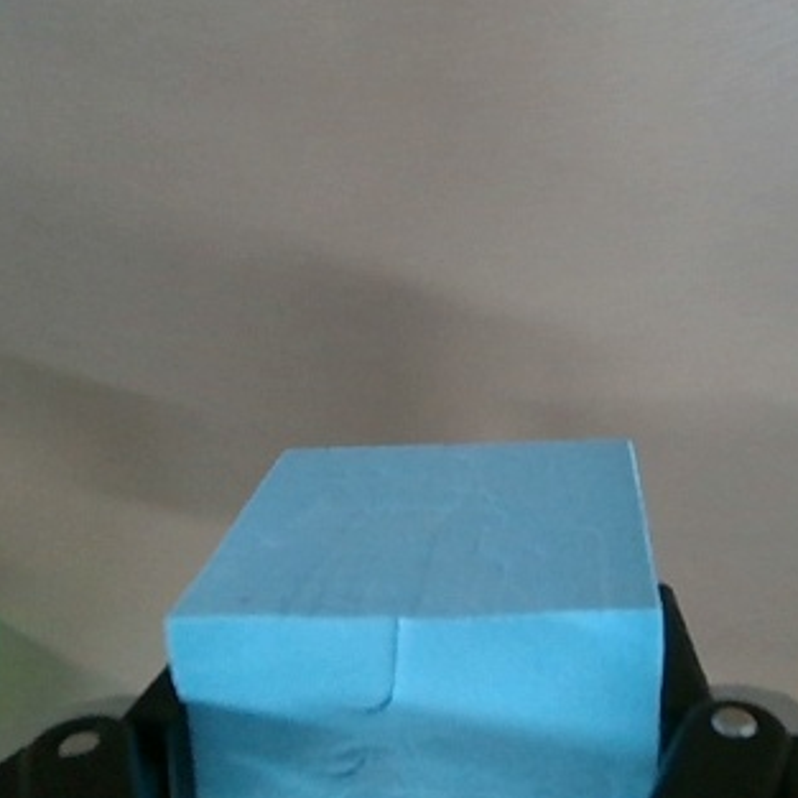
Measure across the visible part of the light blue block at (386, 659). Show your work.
Real size ~ 5.9 cm
Endpoints: (172, 659), (661, 659)
Size in pixels = 661 - 172 = 489 px
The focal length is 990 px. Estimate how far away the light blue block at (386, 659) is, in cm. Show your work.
Distance = focal length * real size / size in pixels = 990 * 5.9 / 489 = 11.9 cm
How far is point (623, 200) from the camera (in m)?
0.232
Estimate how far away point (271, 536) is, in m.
0.139
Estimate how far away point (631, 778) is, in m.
0.120
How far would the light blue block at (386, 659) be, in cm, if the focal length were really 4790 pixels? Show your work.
Distance = focal length * real size / size in pixels = 4790 * 5.9 / 489 = 57.8 cm
